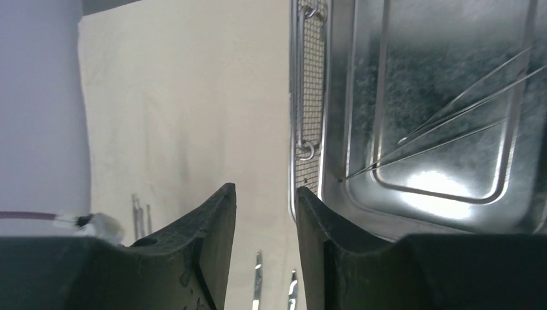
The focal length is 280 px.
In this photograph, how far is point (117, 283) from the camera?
4.0 centimetres

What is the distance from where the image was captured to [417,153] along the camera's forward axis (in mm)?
231

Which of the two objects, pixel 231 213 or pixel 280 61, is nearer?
pixel 231 213

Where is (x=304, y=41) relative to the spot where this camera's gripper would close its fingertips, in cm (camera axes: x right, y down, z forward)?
(2.9, -10.8, 6.5)

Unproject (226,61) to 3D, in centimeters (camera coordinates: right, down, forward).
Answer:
(-5.5, -12.3, 35.1)

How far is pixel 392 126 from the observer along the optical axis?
0.239 meters

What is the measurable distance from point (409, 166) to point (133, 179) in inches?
19.45

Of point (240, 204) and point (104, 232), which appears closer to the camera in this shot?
point (104, 232)

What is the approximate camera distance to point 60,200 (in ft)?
2.213

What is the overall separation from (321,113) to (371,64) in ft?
0.207

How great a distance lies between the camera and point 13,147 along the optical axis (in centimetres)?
58.8

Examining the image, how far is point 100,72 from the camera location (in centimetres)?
56.1

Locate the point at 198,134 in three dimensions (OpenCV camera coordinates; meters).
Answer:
(-0.104, -0.035, 0.403)

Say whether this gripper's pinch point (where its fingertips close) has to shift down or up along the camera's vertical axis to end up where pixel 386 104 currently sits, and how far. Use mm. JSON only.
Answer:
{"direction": "up", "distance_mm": 64}

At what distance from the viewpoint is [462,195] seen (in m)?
0.217

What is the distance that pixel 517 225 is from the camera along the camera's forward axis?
198mm

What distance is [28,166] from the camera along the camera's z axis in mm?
613

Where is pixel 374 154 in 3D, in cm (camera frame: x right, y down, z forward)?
(9.5, -0.3, 25.3)

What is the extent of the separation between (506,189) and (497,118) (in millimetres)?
52

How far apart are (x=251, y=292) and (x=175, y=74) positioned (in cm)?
33.3

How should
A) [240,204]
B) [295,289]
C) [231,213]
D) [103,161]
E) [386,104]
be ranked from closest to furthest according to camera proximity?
[231,213] → [386,104] → [295,289] → [240,204] → [103,161]

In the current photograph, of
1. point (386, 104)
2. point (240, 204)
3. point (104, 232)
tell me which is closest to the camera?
point (386, 104)

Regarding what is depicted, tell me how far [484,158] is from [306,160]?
0.131 metres

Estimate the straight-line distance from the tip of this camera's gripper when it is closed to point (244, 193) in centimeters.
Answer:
21.9

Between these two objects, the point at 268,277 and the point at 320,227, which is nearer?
the point at 320,227

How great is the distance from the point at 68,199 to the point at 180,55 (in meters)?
0.534

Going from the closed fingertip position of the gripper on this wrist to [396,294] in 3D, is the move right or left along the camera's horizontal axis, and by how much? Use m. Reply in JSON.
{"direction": "right", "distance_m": 0.021}
